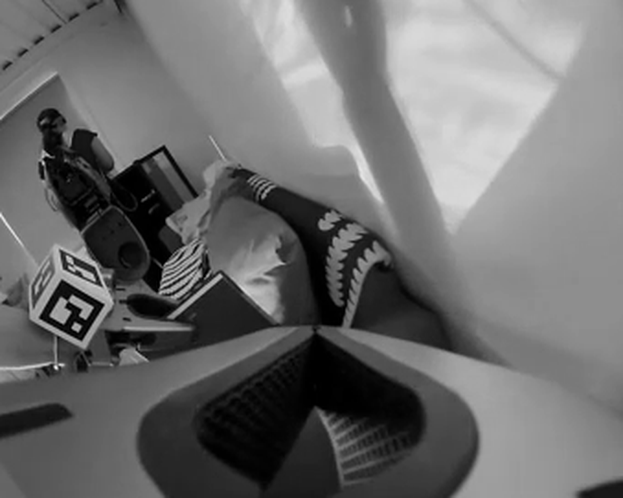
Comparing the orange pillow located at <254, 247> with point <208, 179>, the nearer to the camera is the orange pillow located at <254, 247>.
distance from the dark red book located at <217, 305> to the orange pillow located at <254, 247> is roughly 11 centimeters
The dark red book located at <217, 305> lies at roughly 36 centimeters from the camera.
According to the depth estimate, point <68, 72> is 202 centimeters from the camera.
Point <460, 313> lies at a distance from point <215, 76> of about 76 centimeters.
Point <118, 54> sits 212 centimeters from the camera.
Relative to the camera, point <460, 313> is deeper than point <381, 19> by 21 centimeters.
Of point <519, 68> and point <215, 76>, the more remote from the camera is point <215, 76>.
